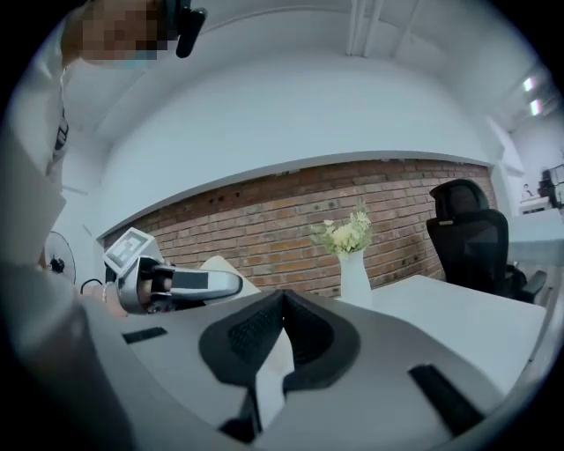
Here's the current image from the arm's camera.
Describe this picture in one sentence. A fisheye view from a gripper shows a white table with a vase of flowers, another hand-held device on the left, a black office chair, and a brick wall behind.
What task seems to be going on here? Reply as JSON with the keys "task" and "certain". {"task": "a person using hand-held grippers at a white table", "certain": false}
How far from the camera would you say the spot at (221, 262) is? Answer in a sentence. The distance from the camera to the spot at (221, 262) is 17 cm.
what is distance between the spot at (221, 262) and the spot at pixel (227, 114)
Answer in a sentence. Measured in 3D, the distance from the spot at (221, 262) to the spot at pixel (227, 114) is 104 cm.
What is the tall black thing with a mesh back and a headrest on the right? An office chair
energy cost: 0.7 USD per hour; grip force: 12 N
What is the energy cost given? 0.7 USD per hour
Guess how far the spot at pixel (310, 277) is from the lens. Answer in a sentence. Looking through the camera, the spot at pixel (310, 277) is about 69 cm away.
